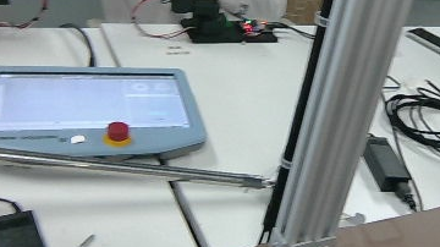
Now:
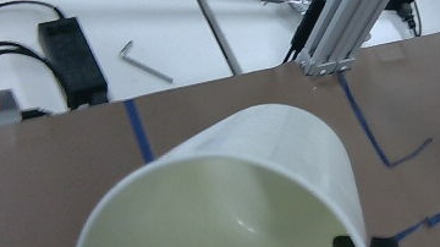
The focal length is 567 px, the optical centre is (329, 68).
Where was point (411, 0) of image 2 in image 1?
[408, 179]
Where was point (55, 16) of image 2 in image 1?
[11, 211]
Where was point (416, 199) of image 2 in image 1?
out of view
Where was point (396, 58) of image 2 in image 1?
[389, 236]
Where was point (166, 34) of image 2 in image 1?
[131, 229]
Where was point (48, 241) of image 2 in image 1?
out of view
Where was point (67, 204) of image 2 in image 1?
out of view
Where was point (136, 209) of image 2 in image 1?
out of view
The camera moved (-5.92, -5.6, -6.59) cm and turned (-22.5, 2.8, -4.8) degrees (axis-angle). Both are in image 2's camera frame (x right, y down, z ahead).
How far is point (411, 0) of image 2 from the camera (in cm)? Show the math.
Same point in image 1: (408, 179)
Lens distortion: small
With the camera's turn undone = (408, 179) rotated by (22.5, -2.8, 4.8) degrees = (379, -41)
Disparity in y = -41 - 0 = -41 px
Pixels from centre = -41 - 68 = -109 px
Depth = (focal length · move down - pixels from centre · move ahead) / disparity = (567 · (-5.6) - (-109) · (-6.59)) / (-41) = (-3175.2 - 718.31) / (-41) = -3893.51 / (-41) = 95.0 cm
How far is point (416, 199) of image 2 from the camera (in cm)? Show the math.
Same point in image 1: out of view, so can't triangulate
Depth by eye ≈ 62.9 cm
